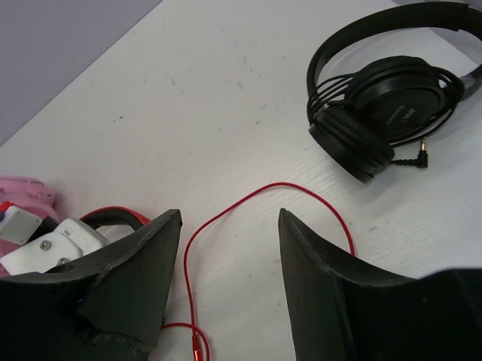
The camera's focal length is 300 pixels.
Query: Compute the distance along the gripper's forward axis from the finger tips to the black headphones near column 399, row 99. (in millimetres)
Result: 97
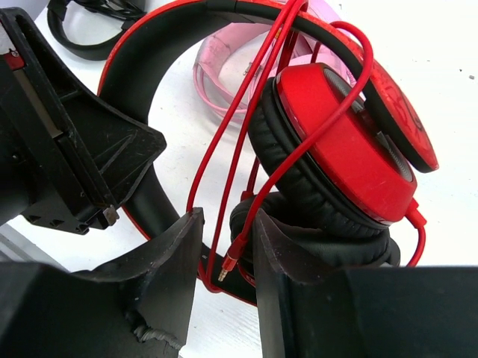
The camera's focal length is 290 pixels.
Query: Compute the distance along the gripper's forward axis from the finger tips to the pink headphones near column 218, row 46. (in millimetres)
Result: 331
